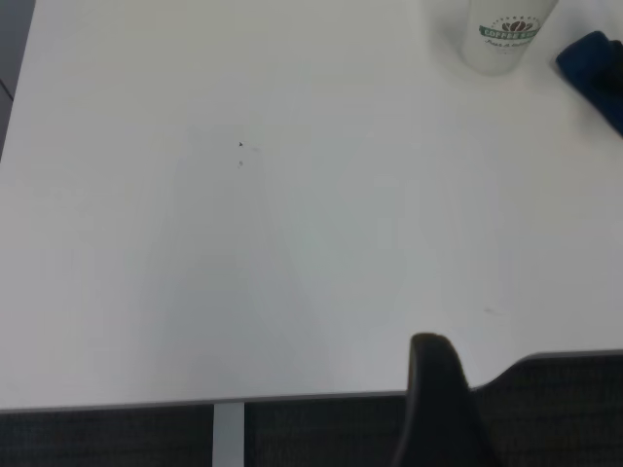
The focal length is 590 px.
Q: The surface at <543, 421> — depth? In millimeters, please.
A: 1324 millimeters
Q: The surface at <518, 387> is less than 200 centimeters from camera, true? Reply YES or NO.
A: YES
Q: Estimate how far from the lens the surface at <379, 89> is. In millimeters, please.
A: 601 millimeters
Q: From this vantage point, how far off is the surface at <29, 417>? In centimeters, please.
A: 134.5 centimeters
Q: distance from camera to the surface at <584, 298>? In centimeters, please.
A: 50.6 centimeters
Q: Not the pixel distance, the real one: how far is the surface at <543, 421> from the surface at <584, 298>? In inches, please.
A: 36.6 inches
